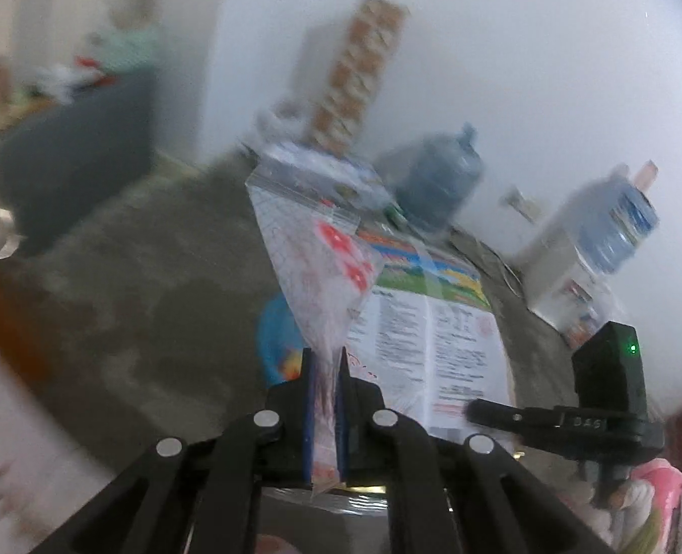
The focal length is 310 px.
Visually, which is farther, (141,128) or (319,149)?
(319,149)

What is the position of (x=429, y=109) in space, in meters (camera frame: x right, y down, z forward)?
(0.377, -0.696, 1.124)

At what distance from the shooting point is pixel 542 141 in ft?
3.389

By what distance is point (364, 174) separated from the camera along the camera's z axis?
1.236m

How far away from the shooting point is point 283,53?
1.053 meters

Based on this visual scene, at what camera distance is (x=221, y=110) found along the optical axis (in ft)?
3.180

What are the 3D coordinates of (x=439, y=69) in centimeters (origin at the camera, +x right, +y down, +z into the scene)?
(41.0, -82.8, 99.7)

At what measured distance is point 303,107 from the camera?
1295mm

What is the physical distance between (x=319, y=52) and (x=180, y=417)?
147.9 cm

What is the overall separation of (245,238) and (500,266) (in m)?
1.168

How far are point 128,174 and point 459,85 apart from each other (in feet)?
4.211

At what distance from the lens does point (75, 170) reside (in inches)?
24.17

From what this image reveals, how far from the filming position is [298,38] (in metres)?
1.056

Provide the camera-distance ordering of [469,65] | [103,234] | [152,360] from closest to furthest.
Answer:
1. [152,360]
2. [103,234]
3. [469,65]

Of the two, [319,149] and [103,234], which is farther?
[319,149]

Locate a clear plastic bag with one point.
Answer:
(319, 268)

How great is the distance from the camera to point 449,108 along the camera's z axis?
1094 millimetres

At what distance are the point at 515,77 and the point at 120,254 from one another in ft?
5.047
